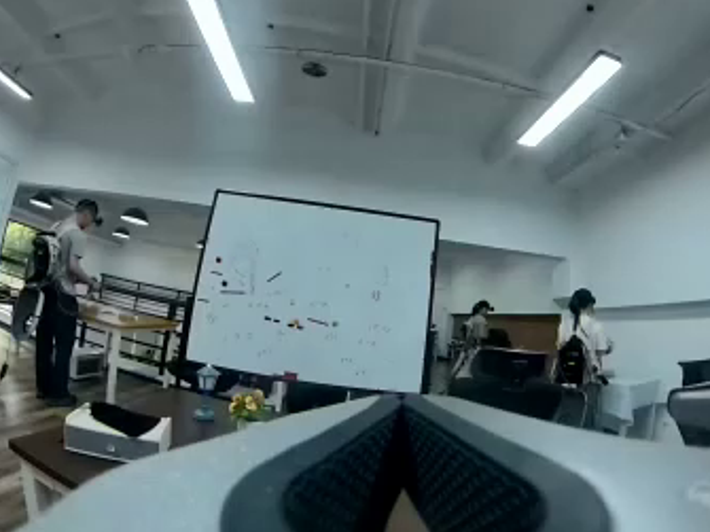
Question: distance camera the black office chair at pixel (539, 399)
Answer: about 1.205 metres

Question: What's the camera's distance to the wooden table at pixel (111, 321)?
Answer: about 2.149 metres

